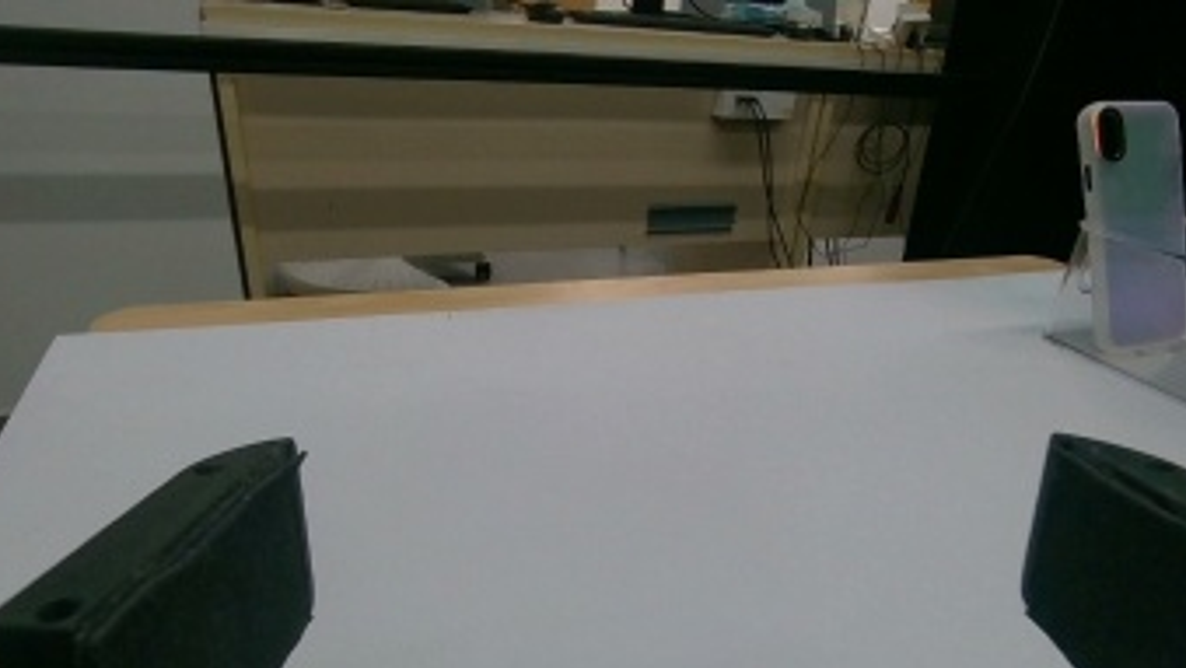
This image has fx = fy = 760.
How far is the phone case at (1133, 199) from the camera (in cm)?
45.0
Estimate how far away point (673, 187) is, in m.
1.59
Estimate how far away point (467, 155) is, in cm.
142.5
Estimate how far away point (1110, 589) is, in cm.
8.3
